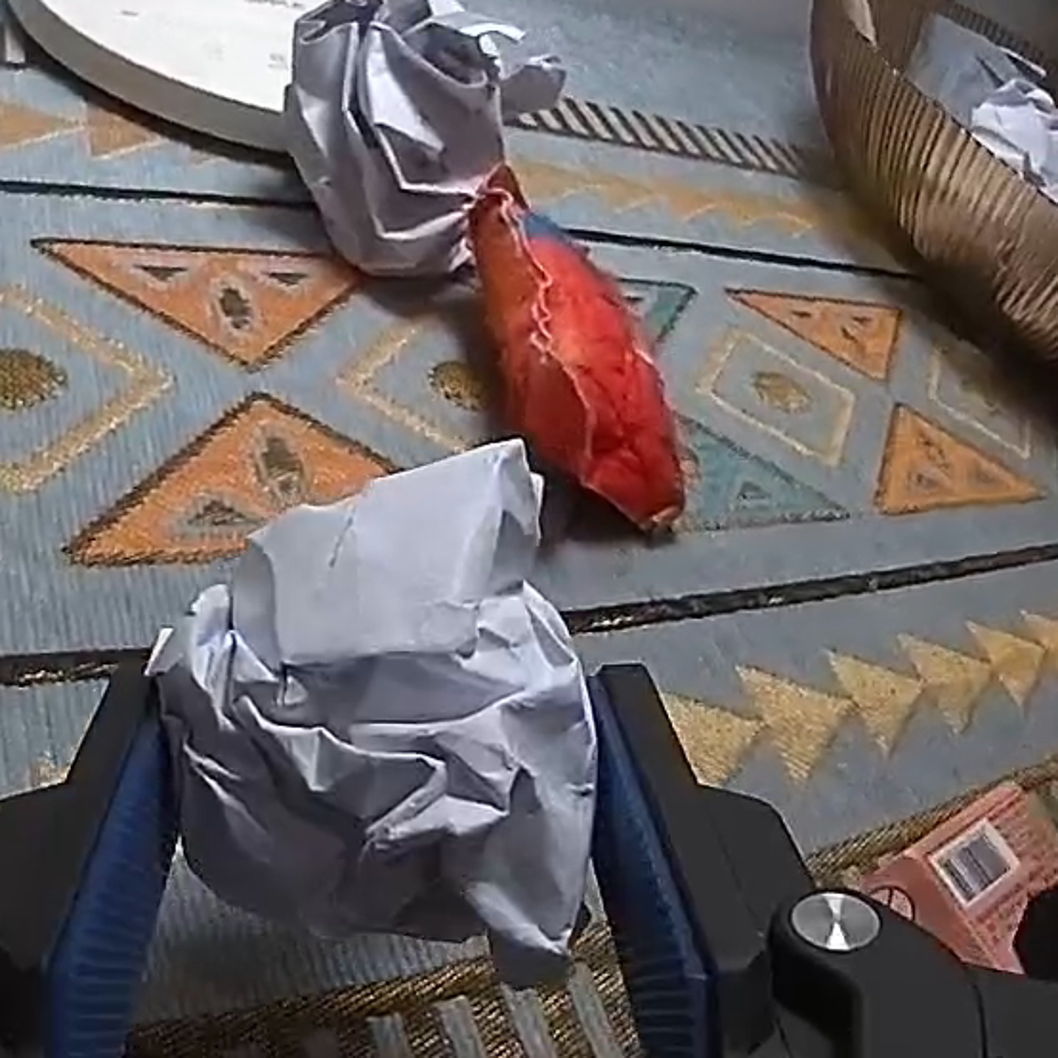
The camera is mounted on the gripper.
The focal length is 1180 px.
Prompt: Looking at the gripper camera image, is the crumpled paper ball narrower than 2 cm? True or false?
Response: False.

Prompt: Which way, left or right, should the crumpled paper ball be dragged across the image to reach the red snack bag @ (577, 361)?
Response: Right.

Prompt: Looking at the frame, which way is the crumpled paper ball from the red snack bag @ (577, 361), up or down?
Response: Down.

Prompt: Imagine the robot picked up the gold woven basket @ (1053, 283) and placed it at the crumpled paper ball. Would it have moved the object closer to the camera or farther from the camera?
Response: Closer.

